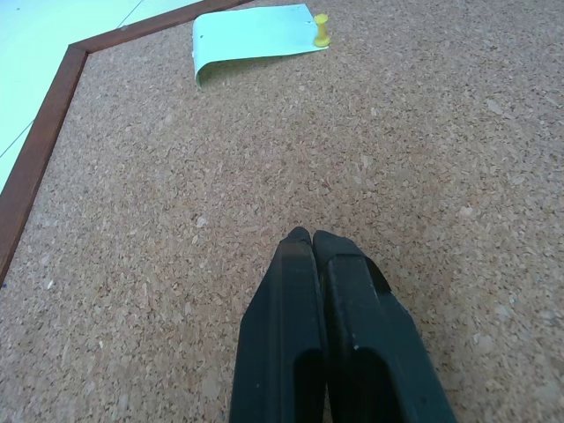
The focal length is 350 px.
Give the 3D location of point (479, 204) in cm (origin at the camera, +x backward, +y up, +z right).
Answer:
(-10.4, 0.3, 6.0)

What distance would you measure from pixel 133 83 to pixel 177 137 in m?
0.06

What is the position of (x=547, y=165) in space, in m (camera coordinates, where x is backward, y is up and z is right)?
(-0.106, 0.015, 0.083)

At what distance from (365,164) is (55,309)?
0.388 ft

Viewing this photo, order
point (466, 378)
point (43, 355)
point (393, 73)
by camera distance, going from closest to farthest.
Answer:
point (466, 378)
point (43, 355)
point (393, 73)

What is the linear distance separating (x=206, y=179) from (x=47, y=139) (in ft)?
0.34

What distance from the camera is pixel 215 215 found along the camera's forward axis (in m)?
0.12

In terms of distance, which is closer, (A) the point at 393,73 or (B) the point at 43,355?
(B) the point at 43,355

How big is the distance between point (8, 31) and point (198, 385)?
1.273ft

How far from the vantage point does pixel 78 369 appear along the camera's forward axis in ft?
0.34

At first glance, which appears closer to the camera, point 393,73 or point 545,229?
point 545,229

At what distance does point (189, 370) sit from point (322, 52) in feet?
0.48

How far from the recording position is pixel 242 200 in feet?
0.41

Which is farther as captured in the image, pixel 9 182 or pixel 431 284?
pixel 9 182

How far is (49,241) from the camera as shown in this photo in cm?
13.6

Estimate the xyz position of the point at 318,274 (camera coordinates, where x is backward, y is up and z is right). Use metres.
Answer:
(-0.082, -0.014, 0.009)

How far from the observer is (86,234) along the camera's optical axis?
13.3 centimetres

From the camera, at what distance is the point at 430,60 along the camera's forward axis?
14.5 cm

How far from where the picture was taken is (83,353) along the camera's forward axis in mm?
106

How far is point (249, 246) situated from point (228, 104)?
3.06 inches

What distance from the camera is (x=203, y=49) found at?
0.595 ft

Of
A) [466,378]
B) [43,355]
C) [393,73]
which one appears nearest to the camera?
[466,378]

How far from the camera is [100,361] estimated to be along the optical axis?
10.3 centimetres
